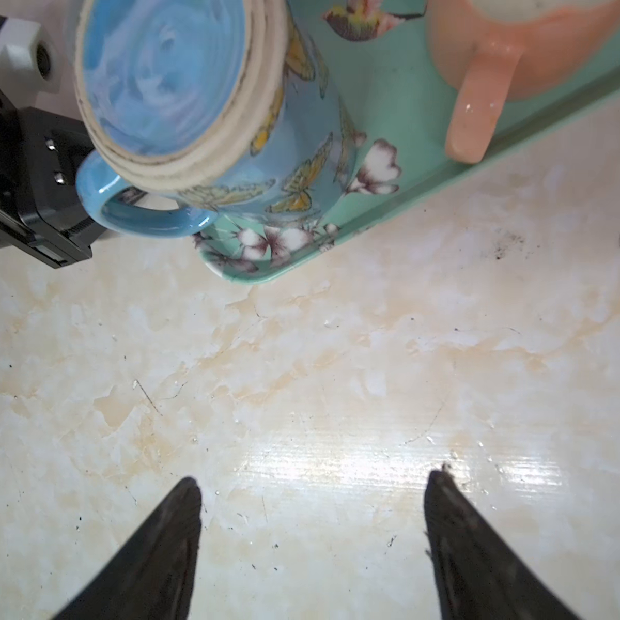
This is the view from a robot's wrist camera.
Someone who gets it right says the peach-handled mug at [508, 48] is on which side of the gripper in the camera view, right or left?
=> Right.
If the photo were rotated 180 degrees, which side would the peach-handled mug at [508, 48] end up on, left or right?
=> Left.
